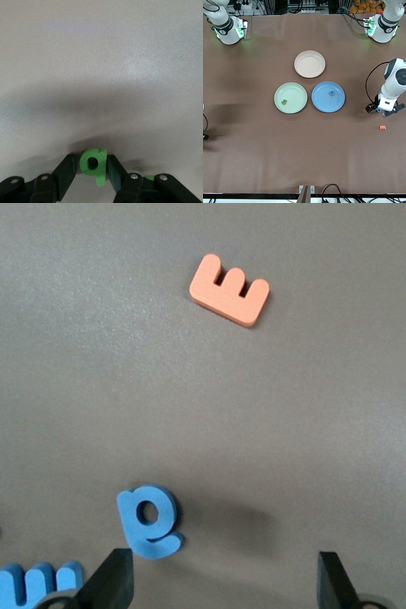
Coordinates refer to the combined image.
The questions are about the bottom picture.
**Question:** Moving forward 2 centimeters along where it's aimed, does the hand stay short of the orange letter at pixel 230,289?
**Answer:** No.

